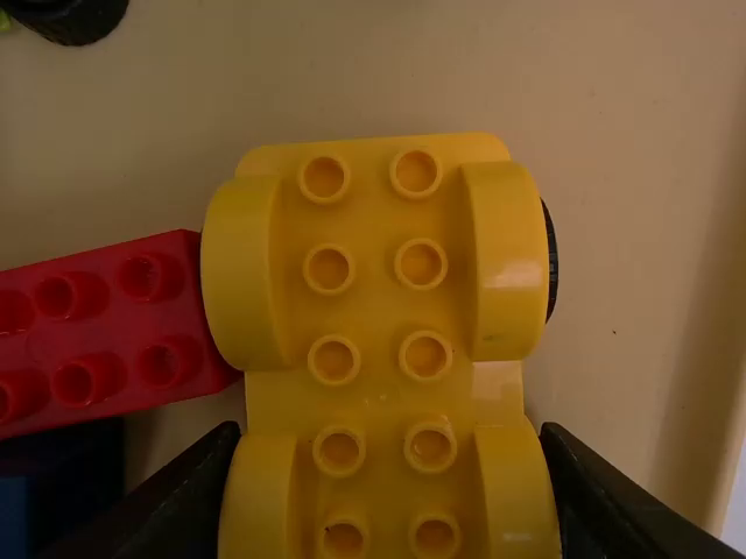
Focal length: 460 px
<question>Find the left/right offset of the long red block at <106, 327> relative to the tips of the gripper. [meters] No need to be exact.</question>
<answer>0.05m to the left</answer>
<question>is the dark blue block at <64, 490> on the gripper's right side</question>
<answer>No</answer>
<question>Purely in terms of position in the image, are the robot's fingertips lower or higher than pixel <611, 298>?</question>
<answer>Lower</answer>
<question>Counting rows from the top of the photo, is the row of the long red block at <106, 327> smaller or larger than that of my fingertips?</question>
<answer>Smaller</answer>
